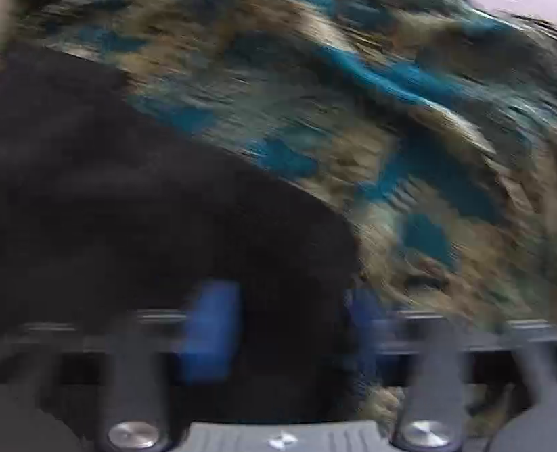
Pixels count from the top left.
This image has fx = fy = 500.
Looking at pixel (x=419, y=174) and pixel (x=4, y=124), what sits nearer the lens is pixel (x=419, y=174).
The picture puts pixel (x=88, y=175) at a depth of 219 millimeters.
The offset in depth of pixel (x=120, y=31) relative to pixel (x=135, y=240) is 115 millimeters.
